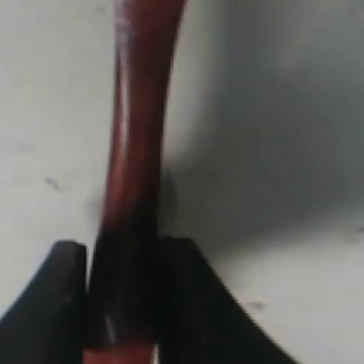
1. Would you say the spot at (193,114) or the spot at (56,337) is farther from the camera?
the spot at (193,114)
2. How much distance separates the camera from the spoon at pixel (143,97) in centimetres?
9.4 cm
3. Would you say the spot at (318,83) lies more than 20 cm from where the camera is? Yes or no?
no
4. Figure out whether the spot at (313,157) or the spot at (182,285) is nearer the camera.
the spot at (182,285)
